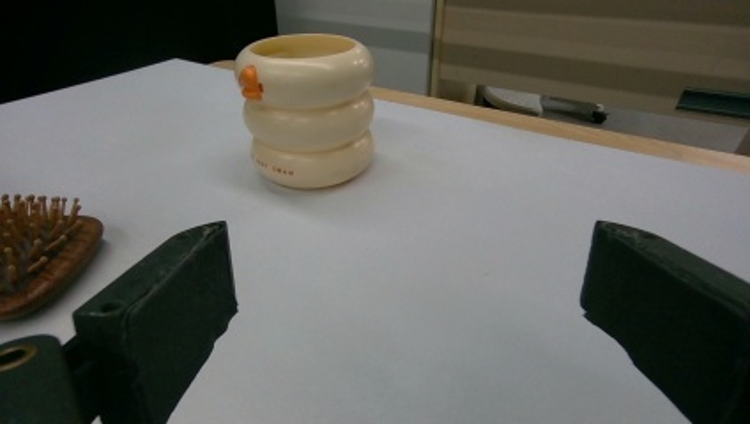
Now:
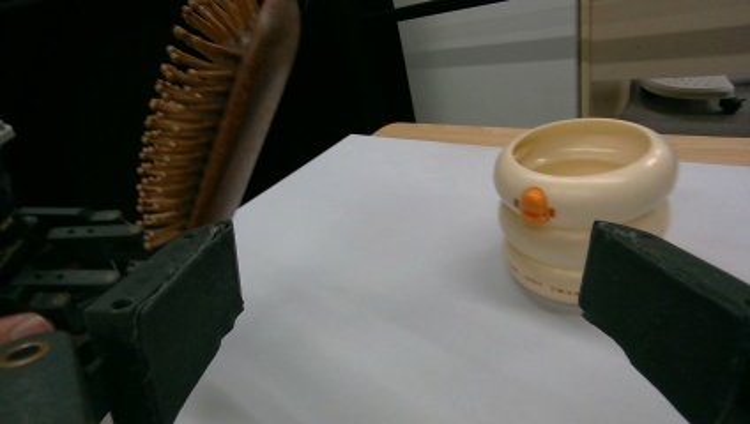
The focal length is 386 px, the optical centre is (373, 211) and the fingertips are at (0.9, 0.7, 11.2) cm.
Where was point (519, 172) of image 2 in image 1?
[247, 55]
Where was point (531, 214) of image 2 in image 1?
[248, 90]
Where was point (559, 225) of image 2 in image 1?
[272, 104]
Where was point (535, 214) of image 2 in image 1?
[250, 90]
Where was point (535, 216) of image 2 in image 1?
[250, 91]
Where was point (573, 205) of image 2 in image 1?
[276, 81]
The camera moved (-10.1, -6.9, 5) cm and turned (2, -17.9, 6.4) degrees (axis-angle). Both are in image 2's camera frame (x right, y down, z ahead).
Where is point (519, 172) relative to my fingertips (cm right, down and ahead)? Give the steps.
In image 1: (247, 55)
Lens distortion: small
With the camera's turn undone = (247, 55) rotated by (-2, 17.9, -6.4) degrees = (358, 86)
Shift in x = 358 - 519 = -161 px
Pixels from centre = 358 - 373 = -15 px
Depth = (focal length * move right - pixels from centre * move ahead) / shift = (386 * (-10.1) - (-15) * 5) / (-161) = (-3898.6 - (-75)) / (-161) = -3823.6 / (-161) = 23.7 cm
Right of the camera = (x - centre x) * depth / focal length = (519 - 373) * 23.7 / 386 = 9.0 cm
Down from the camera = (y - centre y) * depth / focal length = (172 - 211) * 23.7 / 386 = -2.4 cm
Offset = (right, down, depth) - fingertips = (9.0, -2.4, 23.7) - (0.9, 0.7, 11.2) = (8.1, -3.1, 12.5) cm
If I closed now, would that point be between the fingertips? no
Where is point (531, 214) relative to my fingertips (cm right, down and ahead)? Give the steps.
In image 1: (248, 90)
Lens distortion: small
With the camera's turn undone = (248, 90) rotated by (-2, 17.9, -6.4) degrees = (362, 118)
Shift in x = 362 - 531 = -169 px
Pixels from centre = 362 - 373 = -11 px
Depth = (focal length * move right - pixels from centre * move ahead) / shift = (386 * (-10.1) - (-11) * 5) / (-169) = (-3898.6 - (-55)) / (-169) = -3843.6 / (-169) = 22.7 cm
Right of the camera = (x - centre x) * depth / focal length = (531 - 373) * 22.7 / 386 = 9.3 cm
Down from the camera = (y - centre y) * depth / focal length = (214 - 211) * 22.7 / 386 = 0.2 cm
Offset = (right, down, depth) - fingertips = (9.3, 0.2, 22.7) - (0.9, 0.7, 11.2) = (8.4, -0.5, 11.5) cm
If I closed now, would that point be between the fingertips? no
